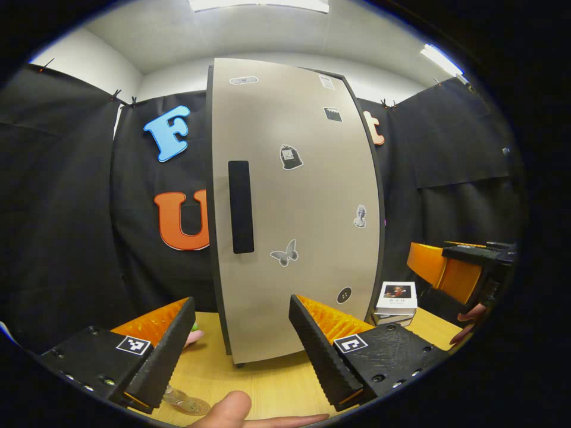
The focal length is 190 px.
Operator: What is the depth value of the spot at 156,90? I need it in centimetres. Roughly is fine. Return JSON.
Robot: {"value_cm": 72}
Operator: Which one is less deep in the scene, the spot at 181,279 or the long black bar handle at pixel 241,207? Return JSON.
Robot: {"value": "long black bar handle at pixel 241,207"}
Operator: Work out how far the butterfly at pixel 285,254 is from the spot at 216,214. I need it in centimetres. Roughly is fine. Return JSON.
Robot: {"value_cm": 14}
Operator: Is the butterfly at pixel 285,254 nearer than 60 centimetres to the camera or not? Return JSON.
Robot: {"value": true}
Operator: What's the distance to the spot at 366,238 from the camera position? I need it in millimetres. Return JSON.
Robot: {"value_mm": 379}
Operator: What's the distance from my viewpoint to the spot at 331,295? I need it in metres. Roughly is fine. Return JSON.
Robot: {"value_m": 0.36}
